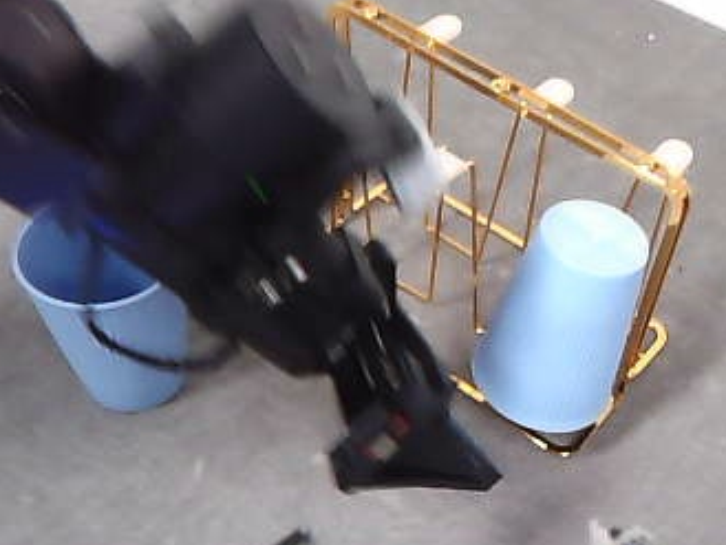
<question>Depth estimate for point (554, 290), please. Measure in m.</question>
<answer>0.477</answer>
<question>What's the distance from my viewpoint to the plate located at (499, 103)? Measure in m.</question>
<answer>not found</answer>
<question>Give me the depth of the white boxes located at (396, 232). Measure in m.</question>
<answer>not in the image</answer>
